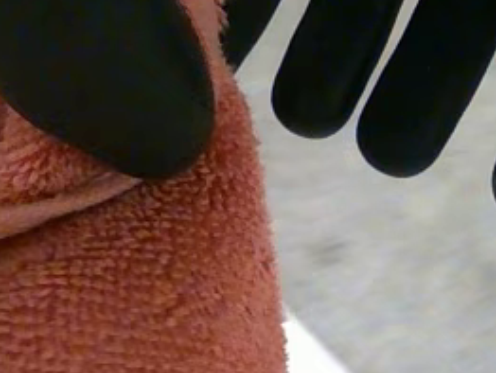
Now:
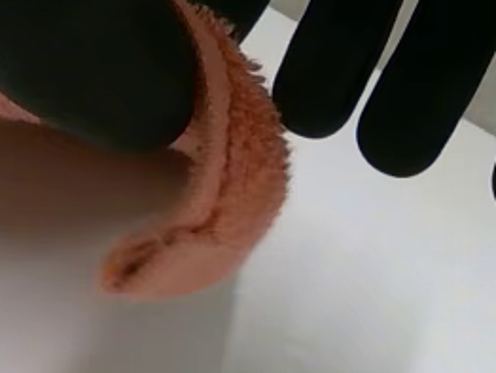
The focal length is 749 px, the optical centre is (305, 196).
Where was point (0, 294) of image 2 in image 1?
out of view
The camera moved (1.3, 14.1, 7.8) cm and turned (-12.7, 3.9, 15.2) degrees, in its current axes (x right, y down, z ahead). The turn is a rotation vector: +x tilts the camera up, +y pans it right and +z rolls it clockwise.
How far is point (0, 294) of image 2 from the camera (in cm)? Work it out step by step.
Match in image 1: out of view, so can't triangulate
Depth ≈ 22.7 cm
